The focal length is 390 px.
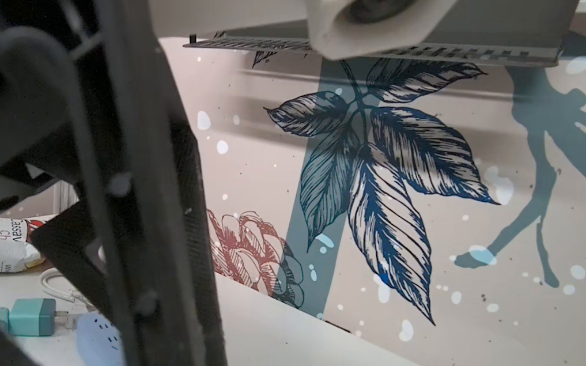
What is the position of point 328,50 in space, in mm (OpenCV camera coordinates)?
(8, -33, 116)

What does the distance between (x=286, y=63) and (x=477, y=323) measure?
431 millimetres

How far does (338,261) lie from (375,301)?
74mm

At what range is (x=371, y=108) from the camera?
604mm

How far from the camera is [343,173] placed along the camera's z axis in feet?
2.033

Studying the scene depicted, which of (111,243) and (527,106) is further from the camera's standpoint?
(527,106)

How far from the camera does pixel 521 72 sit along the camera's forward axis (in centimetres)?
54.2

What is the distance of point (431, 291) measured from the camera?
22.74 inches

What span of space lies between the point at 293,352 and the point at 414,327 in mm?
188

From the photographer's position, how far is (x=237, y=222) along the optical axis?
0.686m

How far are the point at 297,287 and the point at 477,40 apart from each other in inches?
15.44

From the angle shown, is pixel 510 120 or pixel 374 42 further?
pixel 510 120

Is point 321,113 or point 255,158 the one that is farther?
point 255,158

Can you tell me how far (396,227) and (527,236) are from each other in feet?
0.457

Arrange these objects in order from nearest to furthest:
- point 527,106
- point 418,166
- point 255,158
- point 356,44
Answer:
point 356,44 < point 527,106 < point 418,166 < point 255,158

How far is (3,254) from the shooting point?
453mm

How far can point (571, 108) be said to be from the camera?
526 mm

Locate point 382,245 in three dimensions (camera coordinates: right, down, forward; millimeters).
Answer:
(120, 86, 600)

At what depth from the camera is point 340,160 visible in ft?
2.039

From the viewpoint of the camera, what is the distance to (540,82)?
1.759 ft

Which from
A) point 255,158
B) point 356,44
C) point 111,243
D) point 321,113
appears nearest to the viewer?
point 111,243

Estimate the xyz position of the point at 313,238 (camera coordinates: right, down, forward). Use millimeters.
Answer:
(27, 83, 636)

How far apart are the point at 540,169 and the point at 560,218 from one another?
0.057 meters
